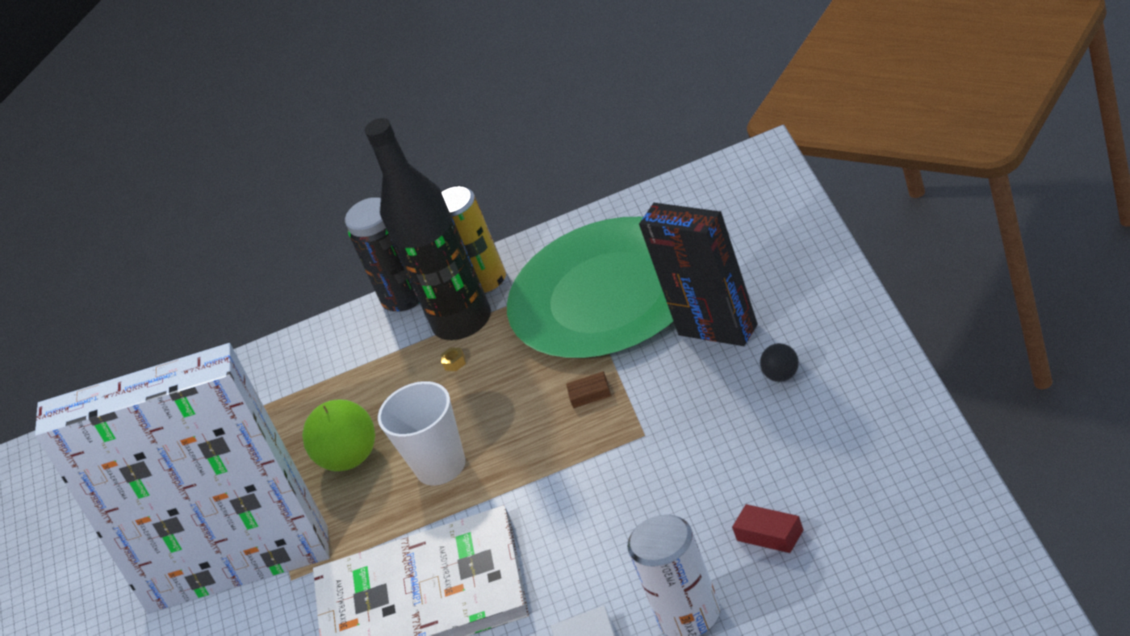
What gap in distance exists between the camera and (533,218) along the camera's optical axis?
4269 mm

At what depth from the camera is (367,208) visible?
9.119ft

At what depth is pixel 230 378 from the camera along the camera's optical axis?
2.382m

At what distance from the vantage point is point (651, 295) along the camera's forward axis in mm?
2725

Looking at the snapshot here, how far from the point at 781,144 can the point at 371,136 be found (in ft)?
1.813

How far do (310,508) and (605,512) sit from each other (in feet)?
1.073

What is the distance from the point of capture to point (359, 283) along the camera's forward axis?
14.033 ft

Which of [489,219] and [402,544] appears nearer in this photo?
[402,544]

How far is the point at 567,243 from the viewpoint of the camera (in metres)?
2.828

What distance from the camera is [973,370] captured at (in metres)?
3.659

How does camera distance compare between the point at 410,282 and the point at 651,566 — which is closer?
the point at 651,566

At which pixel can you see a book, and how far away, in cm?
(426, 583), 246.9 cm

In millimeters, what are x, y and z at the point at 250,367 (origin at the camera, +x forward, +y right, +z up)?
(2852, -386, -61)

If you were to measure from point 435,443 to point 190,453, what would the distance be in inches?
10.80

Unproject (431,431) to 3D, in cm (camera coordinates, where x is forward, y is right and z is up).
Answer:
(253.6, -14.6, -12.4)

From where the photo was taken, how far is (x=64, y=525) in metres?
2.738

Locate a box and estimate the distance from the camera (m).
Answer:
(699, 273), 2.566 m

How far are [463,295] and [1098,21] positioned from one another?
125.1cm

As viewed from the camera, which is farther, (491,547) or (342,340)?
(342,340)
